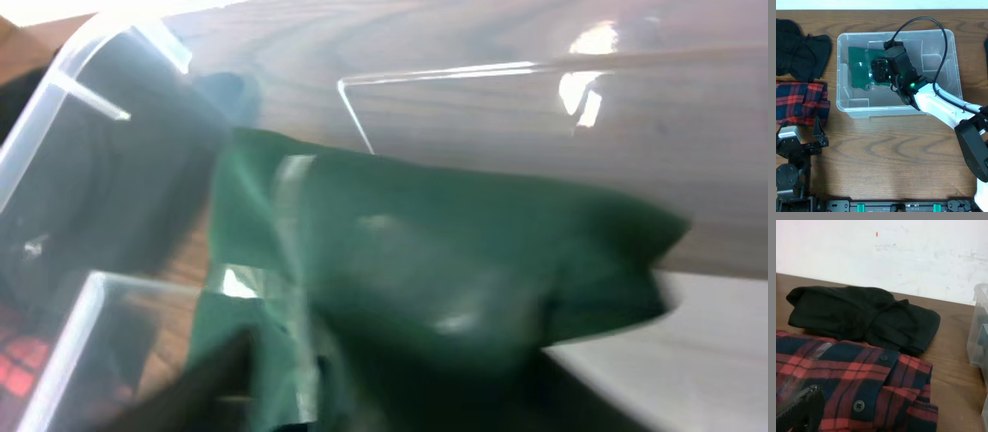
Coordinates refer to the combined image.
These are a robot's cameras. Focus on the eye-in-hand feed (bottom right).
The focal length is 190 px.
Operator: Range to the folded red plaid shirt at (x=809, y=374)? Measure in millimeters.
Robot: The camera is 236mm from the folded red plaid shirt at (x=809, y=374).
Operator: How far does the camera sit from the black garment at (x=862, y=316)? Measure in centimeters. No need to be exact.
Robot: About 36cm from the camera.
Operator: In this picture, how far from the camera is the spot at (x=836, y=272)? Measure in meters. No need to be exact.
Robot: Depth: 0.64m.
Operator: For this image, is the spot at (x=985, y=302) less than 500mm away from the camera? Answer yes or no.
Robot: Yes.
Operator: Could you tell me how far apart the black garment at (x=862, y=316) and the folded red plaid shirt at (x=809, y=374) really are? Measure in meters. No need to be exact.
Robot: It comes to 0.15m.
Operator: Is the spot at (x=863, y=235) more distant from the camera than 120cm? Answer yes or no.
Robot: No.
